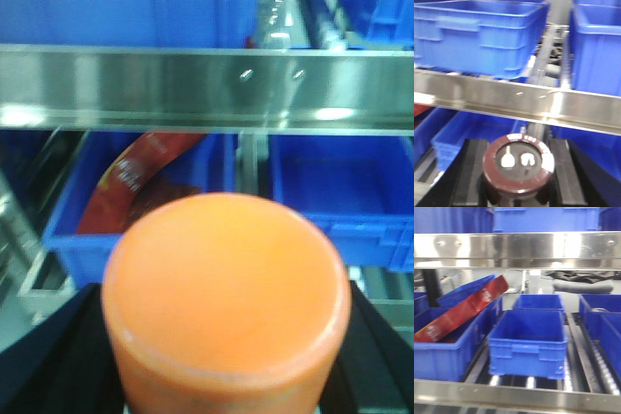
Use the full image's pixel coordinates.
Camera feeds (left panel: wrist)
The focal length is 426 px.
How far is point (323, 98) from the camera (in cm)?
47.9
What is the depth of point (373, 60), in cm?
45.1
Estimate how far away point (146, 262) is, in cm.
8.7
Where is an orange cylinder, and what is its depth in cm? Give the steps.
Pixel: (225, 293)
Opposite edges: (102, 303), (350, 303)
Size in the image = 350 - 102 = 248 px
Actual size ~ 4.8 cm
Depth = focal length * actual size / size in the image = 426 * 4.8 / 248 = 8.2 cm
